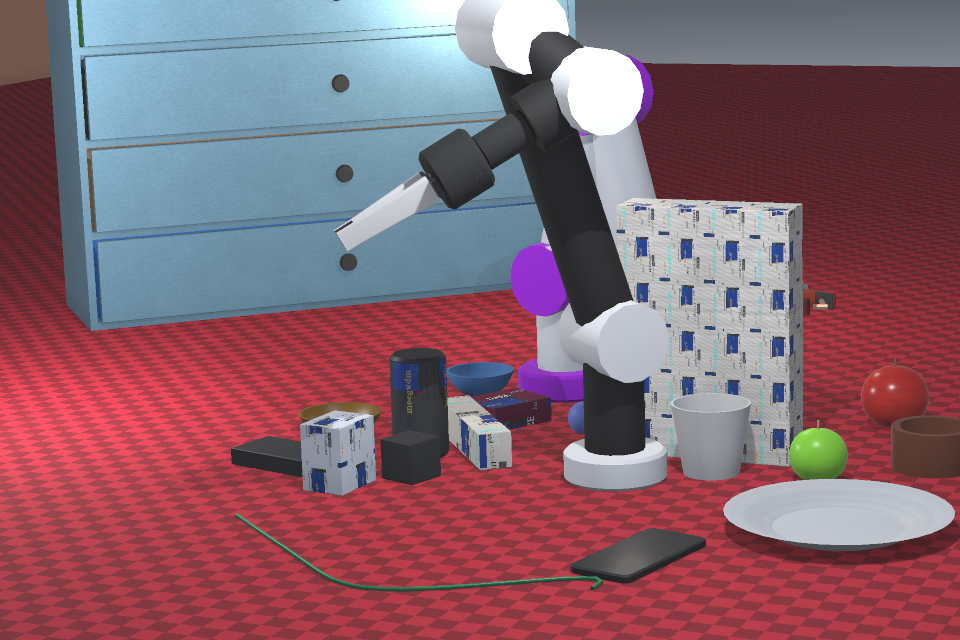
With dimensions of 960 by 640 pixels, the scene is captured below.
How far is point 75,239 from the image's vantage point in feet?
11.354

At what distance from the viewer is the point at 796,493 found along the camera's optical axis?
7.846 ft

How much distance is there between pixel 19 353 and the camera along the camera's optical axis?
3263 millimetres

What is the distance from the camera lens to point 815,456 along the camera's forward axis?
8.033 ft

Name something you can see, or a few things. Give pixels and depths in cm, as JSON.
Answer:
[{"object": "box", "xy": [338, 452], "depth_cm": 247.7}]

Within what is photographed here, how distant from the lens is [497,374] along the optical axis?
9.706 ft

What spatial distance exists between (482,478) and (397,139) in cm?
107.2

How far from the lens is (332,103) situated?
3.453 meters

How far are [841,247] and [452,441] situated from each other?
1.404 metres

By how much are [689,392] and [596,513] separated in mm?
249

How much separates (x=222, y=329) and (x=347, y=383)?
43.2 centimetres

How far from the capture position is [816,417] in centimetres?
275.8

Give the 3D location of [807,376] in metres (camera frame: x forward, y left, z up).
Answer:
(2.970, -0.432, -0.074)

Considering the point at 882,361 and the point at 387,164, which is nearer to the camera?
the point at 882,361

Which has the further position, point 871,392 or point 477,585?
point 871,392

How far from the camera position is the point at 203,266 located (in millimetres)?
3432

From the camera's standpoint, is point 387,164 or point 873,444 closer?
point 873,444

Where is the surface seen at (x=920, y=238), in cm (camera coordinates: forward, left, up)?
(396.1, -77.4, 14.3)
